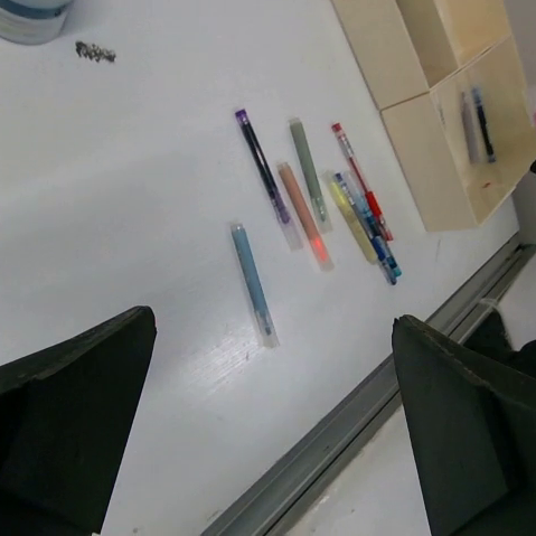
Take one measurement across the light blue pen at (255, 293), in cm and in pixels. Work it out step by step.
True size ≈ 12.1 cm
Edges: (236, 223), (271, 346)
Apparent size = √((271 − 236)² + (346 − 223)²) = 128 px
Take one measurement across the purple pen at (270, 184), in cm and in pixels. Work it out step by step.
True size ≈ 11.2 cm
Edges: (239, 111), (287, 224)
Apparent size = √((287 − 239)² + (224 − 111)²) = 123 px
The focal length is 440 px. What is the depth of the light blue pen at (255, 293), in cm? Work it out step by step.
Depth = focal length × true size ÷ apparent size = 440 × 12.1 ÷ 128 = 41.6 cm
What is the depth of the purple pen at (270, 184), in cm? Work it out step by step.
Depth = focal length × true size ÷ apparent size = 440 × 11.2 ÷ 123 = 40.1 cm
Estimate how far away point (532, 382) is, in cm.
8.8
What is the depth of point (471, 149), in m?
0.631
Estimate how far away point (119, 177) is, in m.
0.334
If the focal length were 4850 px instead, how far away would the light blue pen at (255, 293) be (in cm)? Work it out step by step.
Depth = focal length × true size ÷ apparent size = 4850 × 12.1 ÷ 128 = 458.5 cm
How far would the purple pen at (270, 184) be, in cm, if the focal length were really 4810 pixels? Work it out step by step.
Depth = focal length × true size ÷ apparent size = 4810 × 11.2 ÷ 123 = 438.0 cm
